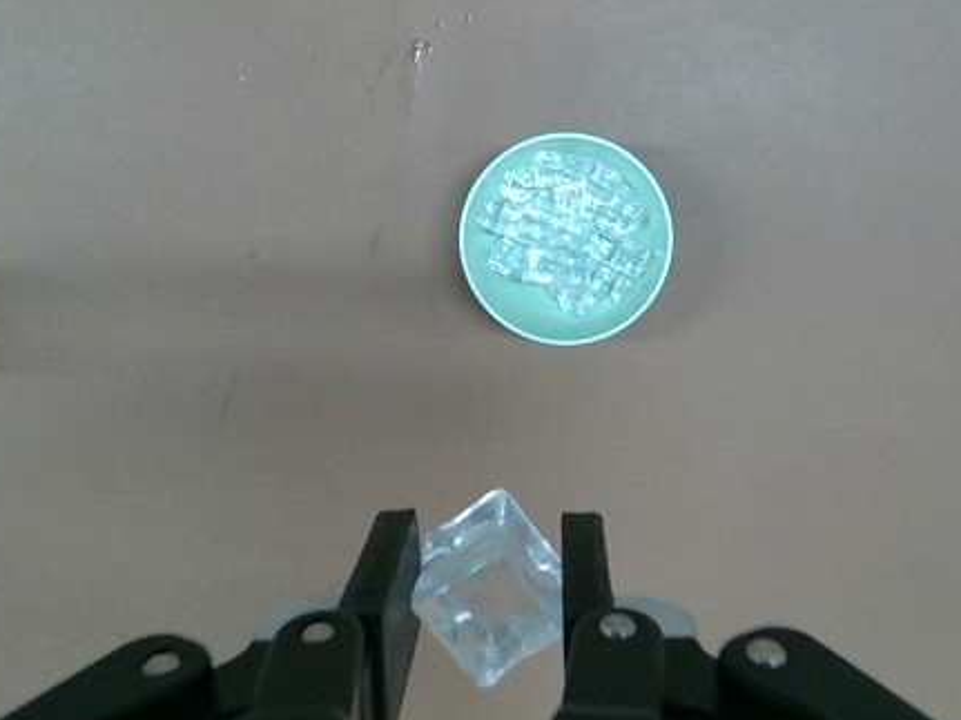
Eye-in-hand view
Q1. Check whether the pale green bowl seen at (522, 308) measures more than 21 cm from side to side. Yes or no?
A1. No

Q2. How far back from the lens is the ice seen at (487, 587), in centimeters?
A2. 17.3 cm

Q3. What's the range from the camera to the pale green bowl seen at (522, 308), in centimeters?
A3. 57.6 cm

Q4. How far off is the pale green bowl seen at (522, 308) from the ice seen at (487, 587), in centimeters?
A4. 40.4 cm

